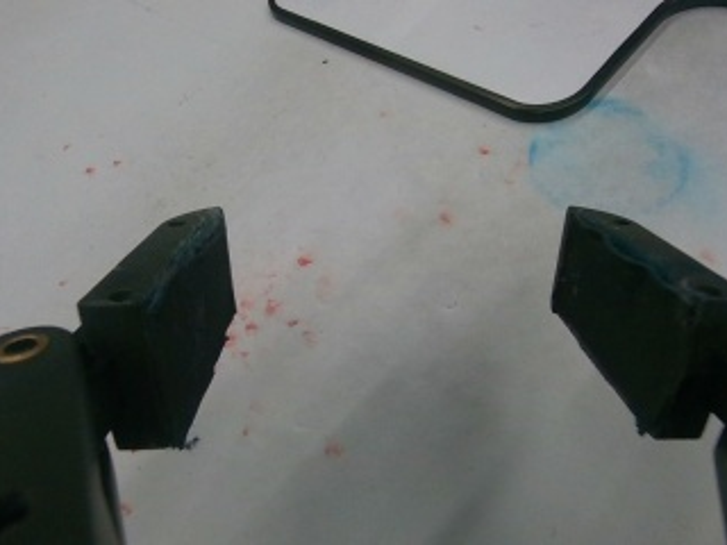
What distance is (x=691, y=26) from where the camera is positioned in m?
0.168

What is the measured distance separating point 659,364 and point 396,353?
0.219 feet

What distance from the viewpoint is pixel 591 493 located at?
10.6 cm

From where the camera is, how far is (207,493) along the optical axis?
4.88 inches

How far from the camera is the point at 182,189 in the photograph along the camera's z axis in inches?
7.20

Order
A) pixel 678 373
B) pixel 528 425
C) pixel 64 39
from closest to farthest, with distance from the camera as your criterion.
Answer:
pixel 678 373 → pixel 528 425 → pixel 64 39

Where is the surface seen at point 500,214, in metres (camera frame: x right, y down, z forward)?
(0.041, -0.017, 0.147)

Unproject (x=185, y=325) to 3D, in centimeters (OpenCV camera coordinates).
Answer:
(-3.1, 0.9, 8.6)

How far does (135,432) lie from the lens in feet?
0.261

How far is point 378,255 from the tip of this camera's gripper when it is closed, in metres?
0.042

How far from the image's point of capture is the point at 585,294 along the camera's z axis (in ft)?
0.317

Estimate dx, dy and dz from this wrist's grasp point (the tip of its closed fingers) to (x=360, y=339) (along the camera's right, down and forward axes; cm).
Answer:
(-0.7, 2.3, 2.9)

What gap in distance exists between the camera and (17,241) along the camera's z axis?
0.618 feet

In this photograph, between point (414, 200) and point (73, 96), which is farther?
point (73, 96)

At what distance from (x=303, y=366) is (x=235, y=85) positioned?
0.437ft

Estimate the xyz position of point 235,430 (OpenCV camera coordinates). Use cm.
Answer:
(-3.4, 4.2, 13.1)

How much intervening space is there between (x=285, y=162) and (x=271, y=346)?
0.071 m

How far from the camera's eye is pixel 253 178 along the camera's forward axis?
17.7 cm

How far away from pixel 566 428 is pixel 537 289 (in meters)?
0.037

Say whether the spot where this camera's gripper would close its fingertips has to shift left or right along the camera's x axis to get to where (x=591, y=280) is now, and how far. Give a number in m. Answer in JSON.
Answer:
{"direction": "right", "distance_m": 0.038}

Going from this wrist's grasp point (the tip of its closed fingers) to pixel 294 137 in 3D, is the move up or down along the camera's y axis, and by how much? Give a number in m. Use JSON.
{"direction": "up", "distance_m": 0.046}

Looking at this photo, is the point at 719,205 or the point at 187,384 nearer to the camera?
the point at 187,384

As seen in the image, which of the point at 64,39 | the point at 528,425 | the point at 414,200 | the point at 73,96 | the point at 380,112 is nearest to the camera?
the point at 528,425

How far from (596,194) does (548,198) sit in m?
0.013

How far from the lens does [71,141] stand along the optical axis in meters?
0.214

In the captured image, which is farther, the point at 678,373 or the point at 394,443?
the point at 394,443
